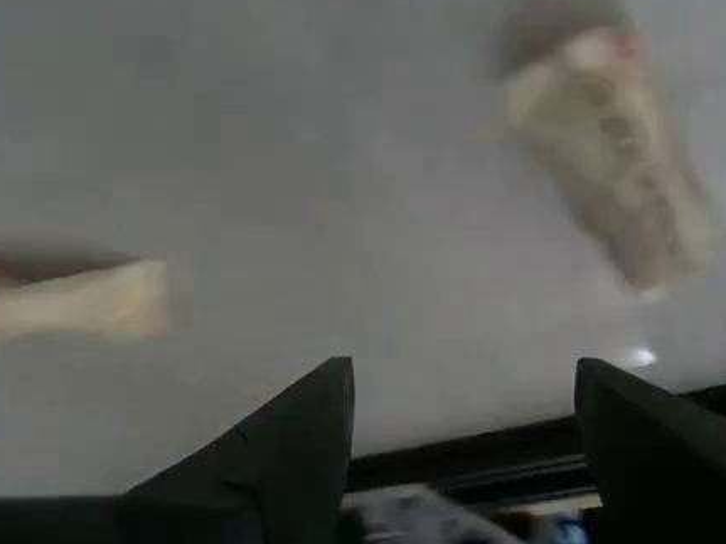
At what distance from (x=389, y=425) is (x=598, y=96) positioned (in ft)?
0.609

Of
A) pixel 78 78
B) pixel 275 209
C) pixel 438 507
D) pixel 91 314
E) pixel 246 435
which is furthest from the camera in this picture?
pixel 438 507

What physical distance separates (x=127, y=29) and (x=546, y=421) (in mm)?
219

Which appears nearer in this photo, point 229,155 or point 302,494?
point 302,494

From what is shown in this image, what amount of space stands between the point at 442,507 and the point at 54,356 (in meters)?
0.213

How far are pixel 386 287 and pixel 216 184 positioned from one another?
0.059 meters

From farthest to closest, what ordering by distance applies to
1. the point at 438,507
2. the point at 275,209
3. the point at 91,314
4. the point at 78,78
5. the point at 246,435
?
1. the point at 438,507
2. the point at 91,314
3. the point at 275,209
4. the point at 78,78
5. the point at 246,435

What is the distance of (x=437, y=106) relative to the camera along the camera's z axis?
0.118 metres

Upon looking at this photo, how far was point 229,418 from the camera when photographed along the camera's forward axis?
249mm

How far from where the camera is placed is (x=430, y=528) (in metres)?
0.323

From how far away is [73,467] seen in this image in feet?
0.993

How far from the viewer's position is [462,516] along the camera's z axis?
0.318m

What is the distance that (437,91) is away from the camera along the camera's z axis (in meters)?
0.115

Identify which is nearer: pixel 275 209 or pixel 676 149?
pixel 676 149

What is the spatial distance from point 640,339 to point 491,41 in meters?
0.131

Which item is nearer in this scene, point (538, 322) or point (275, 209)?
point (275, 209)

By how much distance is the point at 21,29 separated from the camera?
0.110 m

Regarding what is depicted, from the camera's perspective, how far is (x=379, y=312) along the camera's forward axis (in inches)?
7.06

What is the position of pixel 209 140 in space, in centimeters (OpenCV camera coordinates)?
(-3.4, -3.0, 12.8)

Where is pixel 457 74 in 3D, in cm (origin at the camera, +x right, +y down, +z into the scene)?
(1.9, -4.0, 11.2)

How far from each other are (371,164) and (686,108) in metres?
0.071

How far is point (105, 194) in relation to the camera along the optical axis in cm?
14.3

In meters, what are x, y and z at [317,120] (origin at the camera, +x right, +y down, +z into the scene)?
(-0.010, -0.033, 0.123)
